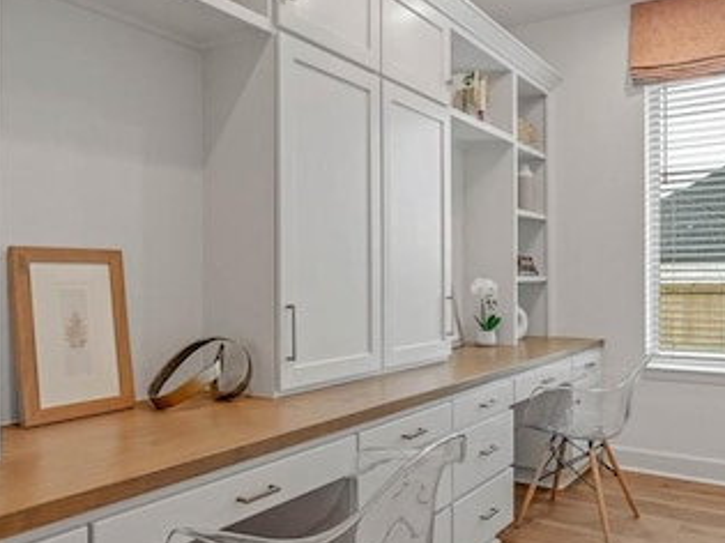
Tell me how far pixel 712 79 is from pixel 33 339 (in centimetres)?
356

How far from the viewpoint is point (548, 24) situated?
13.6 ft

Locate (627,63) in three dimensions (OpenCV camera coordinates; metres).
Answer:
(1.56, -1.21, 3.82)

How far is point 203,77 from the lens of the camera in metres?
2.24

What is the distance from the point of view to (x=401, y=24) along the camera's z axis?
264cm

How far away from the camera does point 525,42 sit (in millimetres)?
4250

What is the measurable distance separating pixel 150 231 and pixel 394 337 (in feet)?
3.29

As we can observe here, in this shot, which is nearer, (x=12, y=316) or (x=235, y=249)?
(x=12, y=316)

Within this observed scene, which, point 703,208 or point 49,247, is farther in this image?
point 703,208

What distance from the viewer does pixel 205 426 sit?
1.68m

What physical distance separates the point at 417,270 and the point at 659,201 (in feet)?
6.12

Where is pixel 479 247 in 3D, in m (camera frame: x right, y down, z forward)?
(0.67, -0.13, 3.69)

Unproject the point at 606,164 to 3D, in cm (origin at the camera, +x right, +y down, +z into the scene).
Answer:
(146, -63, 388)

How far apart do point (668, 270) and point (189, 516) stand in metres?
3.22

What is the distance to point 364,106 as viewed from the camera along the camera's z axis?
244cm

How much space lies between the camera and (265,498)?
5.09 ft

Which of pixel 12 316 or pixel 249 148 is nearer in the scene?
pixel 12 316

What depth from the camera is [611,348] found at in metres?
3.87

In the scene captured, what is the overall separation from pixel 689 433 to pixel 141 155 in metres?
3.21

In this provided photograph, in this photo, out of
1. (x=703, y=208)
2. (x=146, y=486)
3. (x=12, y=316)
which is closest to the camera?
(x=146, y=486)

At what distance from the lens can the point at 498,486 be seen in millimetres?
2642

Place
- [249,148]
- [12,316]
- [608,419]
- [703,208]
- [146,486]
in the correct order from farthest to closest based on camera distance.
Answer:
[703,208] → [608,419] → [249,148] → [12,316] → [146,486]

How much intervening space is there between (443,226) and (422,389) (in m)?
0.97
